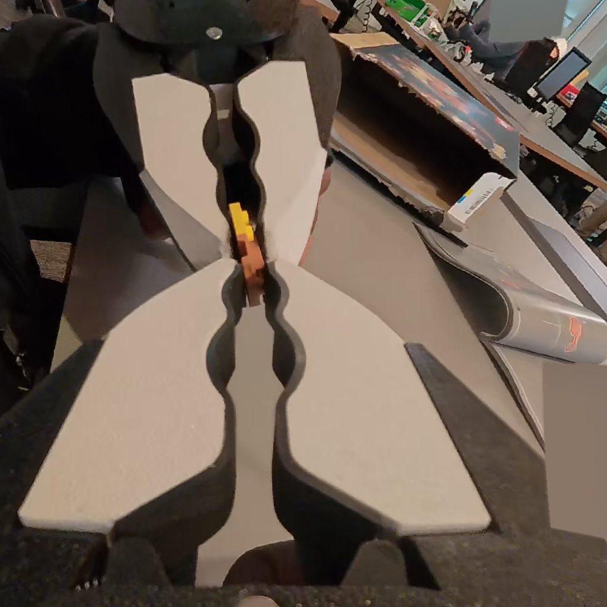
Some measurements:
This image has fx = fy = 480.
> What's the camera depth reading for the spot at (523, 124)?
264.0 cm
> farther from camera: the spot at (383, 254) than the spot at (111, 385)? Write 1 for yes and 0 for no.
1
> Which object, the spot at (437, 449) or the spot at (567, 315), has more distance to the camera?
the spot at (567, 315)
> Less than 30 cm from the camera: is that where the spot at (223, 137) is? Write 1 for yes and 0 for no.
1
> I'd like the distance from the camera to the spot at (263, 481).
21.0 cm
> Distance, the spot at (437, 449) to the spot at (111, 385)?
5.5 cm
